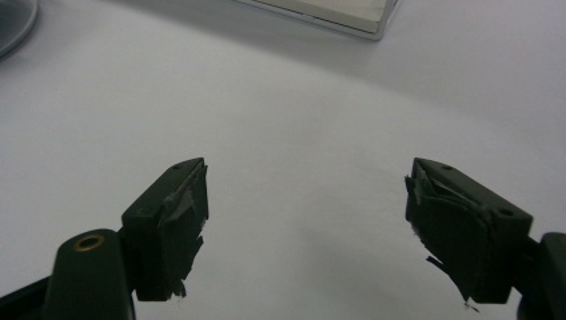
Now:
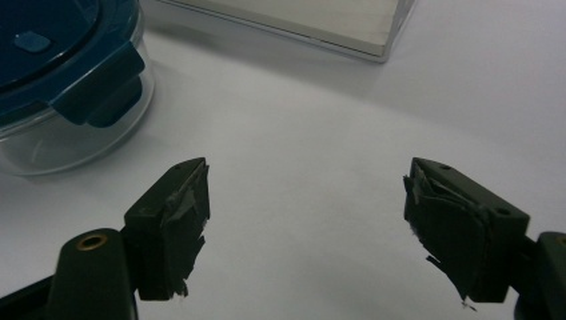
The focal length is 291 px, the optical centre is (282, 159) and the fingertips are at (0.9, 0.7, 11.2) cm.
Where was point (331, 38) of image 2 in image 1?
[324, 14]
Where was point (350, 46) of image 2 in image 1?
[344, 22]
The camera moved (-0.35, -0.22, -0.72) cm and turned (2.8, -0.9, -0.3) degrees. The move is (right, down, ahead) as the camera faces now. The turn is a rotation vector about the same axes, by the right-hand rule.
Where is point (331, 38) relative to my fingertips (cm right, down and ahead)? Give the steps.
Match in image 1: (324, 14)
Lens distortion: small
Without the rotation = (324, 14) rotated by (-2.8, 0.9, 0.3) degrees = (328, 31)
Parallax in y = 31 − 38 = -7 px, too small to triangulate
Depth by eye ≈ 23.4 cm
Right of the camera ≈ 4.0 cm
Down from the camera ≈ -9.9 cm
Offset = (right, down, depth) − fingertips = (4.0, -9.9, 23.4) − (0.9, 0.7, 11.2) = (3.1, -10.6, 12.2) cm
Between the fingers? no
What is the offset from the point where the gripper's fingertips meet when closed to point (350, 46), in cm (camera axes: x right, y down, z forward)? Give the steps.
Match in image 1: (344, 22)
Lens distortion: small
Without the rotation = (344, 22) rotated by (-2.8, 0.9, 0.3) degrees = (348, 39)
Parallax in y = 39 − 46 = -7 px, too small to triangulate
Depth by eye ≈ 23.1 cm
Right of the camera = (x − centre x) × depth ÷ focal length = (350 − 282) × 23.1 ÷ 291 = 5.4 cm
Down from the camera = (y − centre y) × depth ÷ focal length = (46 − 159) × 23.1 ÷ 291 = -9.0 cm
Offset = (right, down, depth) − fingertips = (5.4, -9.0, 23.1) − (0.9, 0.7, 11.2) = (4.5, -9.7, 11.9) cm
Between the fingers? no
